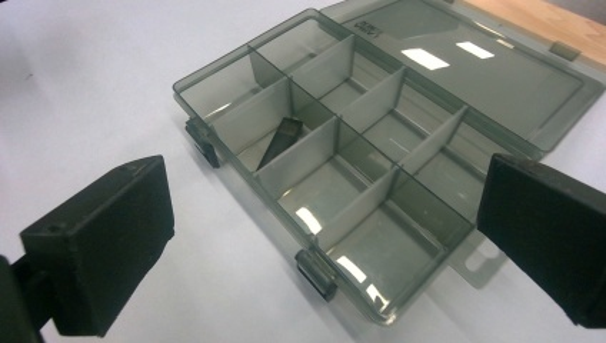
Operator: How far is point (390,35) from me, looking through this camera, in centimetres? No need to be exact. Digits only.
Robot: 28
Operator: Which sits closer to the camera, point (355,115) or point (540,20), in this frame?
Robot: point (355,115)
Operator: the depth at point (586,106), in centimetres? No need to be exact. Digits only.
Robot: 23
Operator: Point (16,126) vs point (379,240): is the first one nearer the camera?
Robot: No
